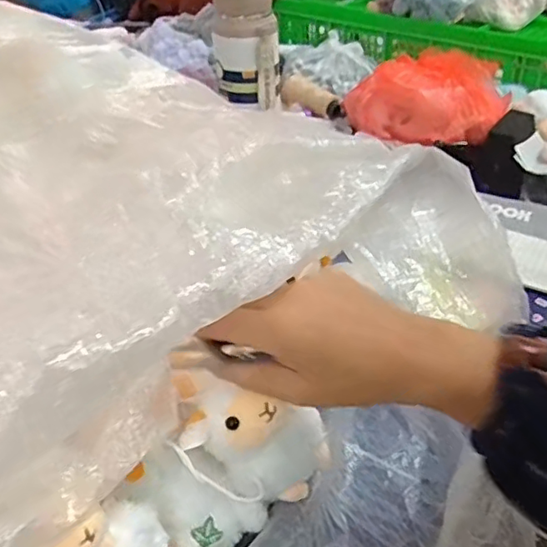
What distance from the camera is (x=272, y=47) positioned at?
2.758 feet

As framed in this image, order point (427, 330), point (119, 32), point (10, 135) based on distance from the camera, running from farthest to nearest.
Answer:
1. point (119, 32)
2. point (10, 135)
3. point (427, 330)

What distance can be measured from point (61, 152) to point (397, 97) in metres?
0.535

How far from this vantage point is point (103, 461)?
0.268 metres

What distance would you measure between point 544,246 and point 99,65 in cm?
50.3

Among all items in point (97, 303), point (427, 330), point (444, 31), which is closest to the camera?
point (97, 303)

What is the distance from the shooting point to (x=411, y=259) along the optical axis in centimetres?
48.9

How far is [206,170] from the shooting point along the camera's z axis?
327 millimetres

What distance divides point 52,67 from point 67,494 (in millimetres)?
423

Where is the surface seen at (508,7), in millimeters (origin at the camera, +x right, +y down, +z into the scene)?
(400, -452, 1009)

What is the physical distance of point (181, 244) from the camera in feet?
0.901

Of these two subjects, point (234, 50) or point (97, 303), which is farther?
point (234, 50)

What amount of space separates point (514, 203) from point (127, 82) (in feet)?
1.512

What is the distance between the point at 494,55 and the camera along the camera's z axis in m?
0.960

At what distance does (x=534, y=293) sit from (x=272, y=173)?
14.23 inches

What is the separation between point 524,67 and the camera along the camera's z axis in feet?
3.105

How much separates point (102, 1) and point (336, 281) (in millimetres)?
2292

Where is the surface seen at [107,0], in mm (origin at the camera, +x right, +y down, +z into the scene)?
(-613, -1014, 2267)

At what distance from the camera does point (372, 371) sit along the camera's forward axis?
303 millimetres

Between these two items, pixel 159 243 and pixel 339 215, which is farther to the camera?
pixel 339 215

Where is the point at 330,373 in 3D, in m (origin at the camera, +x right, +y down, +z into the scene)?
(0.030, 0.052, 0.306)

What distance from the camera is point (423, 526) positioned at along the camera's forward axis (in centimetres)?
40.7

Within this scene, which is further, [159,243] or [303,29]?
[303,29]
